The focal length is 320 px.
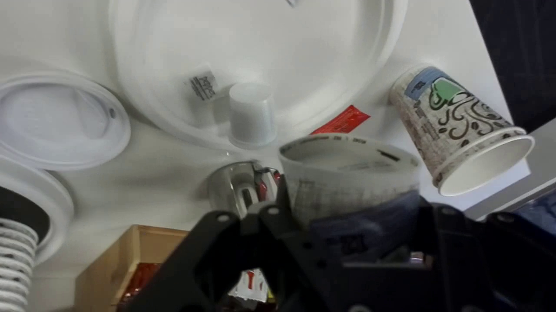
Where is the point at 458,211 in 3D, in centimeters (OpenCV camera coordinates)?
(7.0, 2.1, 12.5)

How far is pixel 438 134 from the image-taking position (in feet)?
0.962

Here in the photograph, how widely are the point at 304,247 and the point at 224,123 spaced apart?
226mm

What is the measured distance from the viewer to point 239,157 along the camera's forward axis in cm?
36.8

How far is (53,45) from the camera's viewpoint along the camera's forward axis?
21.1 centimetres

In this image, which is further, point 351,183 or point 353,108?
point 353,108

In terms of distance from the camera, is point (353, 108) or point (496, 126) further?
point (353, 108)

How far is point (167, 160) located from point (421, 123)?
0.847 ft

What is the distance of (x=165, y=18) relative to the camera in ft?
0.707

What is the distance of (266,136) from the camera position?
0.922 ft

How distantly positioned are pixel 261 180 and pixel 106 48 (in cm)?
20.1

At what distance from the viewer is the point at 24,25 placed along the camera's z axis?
0.197 meters

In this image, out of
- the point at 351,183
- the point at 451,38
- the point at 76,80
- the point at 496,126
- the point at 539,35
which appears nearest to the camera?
the point at 351,183

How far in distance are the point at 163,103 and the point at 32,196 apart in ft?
0.476

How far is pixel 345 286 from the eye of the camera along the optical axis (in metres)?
0.077

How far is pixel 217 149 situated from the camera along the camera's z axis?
319mm

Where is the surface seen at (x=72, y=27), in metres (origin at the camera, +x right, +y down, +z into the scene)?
(-0.134, -0.084, 0.206)

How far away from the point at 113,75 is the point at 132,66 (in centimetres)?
3.2

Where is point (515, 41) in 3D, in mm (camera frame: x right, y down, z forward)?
(1094, -537, 1477)

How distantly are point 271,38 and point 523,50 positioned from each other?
1.795 meters

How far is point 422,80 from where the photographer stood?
0.325 metres

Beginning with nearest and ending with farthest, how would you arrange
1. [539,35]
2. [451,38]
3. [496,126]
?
[496,126], [451,38], [539,35]

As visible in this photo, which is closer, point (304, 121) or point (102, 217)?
point (304, 121)
